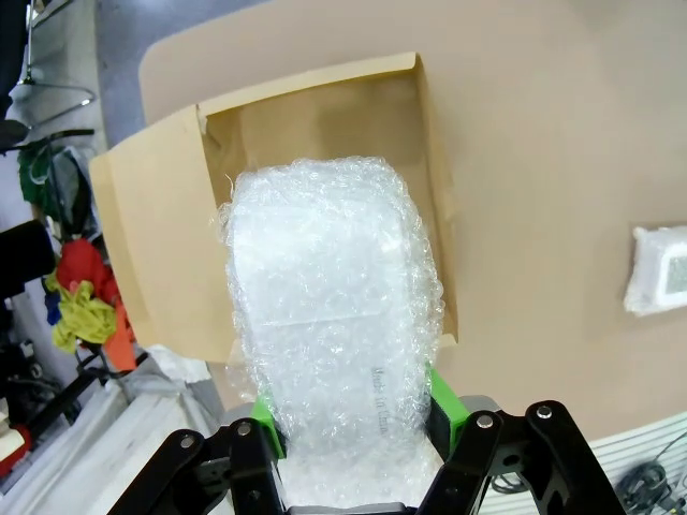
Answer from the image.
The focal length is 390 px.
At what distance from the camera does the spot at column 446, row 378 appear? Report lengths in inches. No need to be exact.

I'd say 17 in.

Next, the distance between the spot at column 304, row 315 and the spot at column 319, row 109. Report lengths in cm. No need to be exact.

About 31 cm.

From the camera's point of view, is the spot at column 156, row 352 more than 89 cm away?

Yes

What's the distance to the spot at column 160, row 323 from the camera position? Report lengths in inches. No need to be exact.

16 in from the camera.

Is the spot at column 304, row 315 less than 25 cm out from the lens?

Yes

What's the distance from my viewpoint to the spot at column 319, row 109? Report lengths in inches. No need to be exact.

Estimated at 14 in.

